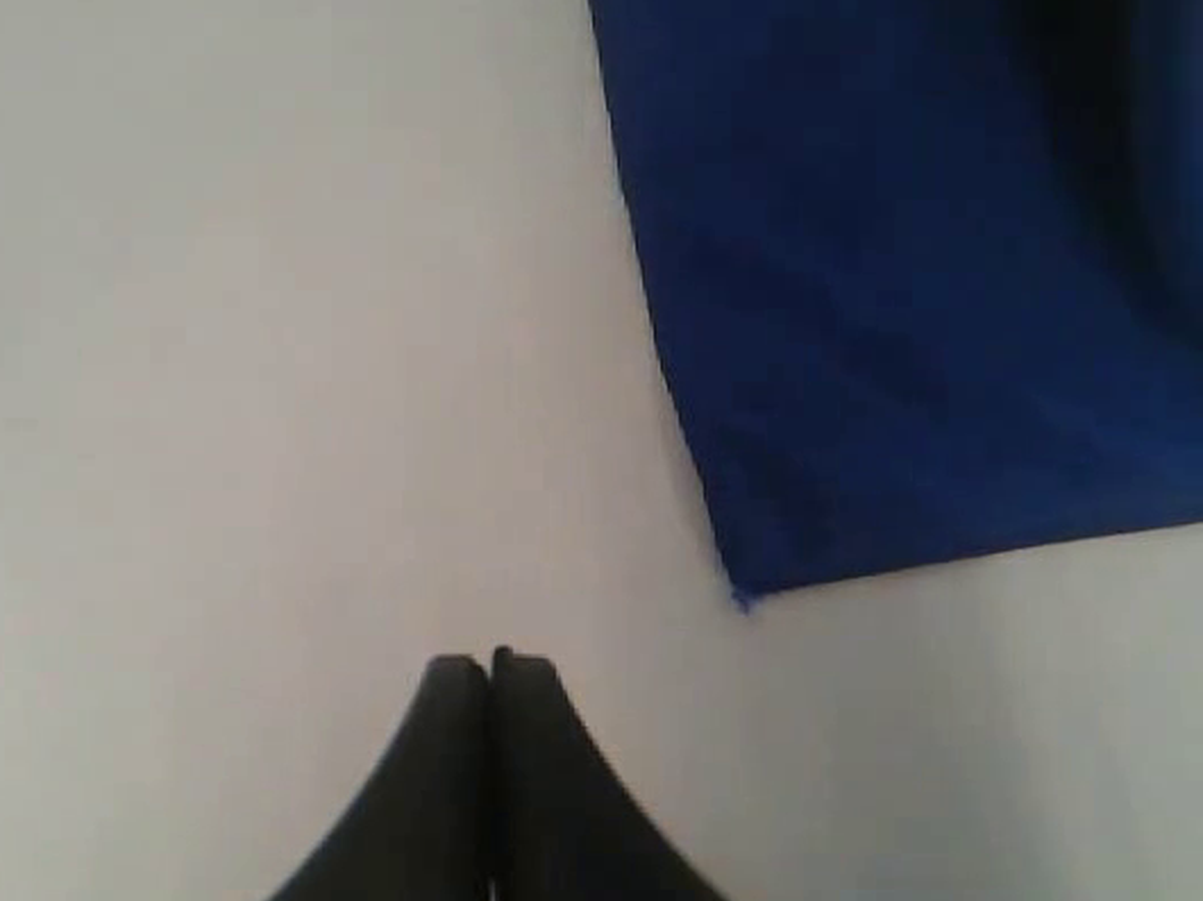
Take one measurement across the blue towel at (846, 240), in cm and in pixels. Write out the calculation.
Real size: about 12.7 cm
Endpoints: (643, 276), (1077, 201)
Size in pixels = sqrt((1077 - 643)^2 + (276 - 201)^2) = 440 px
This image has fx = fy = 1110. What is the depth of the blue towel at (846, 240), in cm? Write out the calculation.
Depth = focal length * real size / size in pixels = 1110 * 12.7 / 440 = 32.0 cm
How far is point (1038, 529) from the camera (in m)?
0.29
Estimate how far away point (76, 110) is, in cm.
29.3
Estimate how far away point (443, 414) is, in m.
0.28
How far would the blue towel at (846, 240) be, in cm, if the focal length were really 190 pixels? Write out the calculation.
Depth = focal length * real size / size in pixels = 190 * 12.7 / 440 = 5.5 cm
